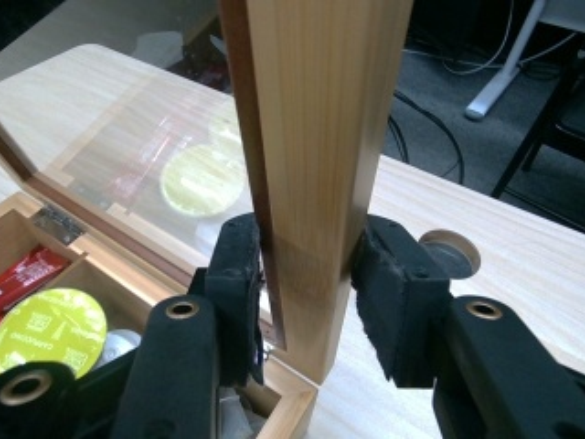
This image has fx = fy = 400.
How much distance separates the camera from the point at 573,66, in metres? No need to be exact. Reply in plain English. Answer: 0.83 metres.
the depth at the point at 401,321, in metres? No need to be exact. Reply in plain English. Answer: Maybe 0.08 metres.
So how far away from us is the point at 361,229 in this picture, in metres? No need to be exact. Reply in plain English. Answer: The camera is 0.09 metres from the point at 361,229.
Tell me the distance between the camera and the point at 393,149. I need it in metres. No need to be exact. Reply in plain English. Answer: About 1.42 metres from the camera.
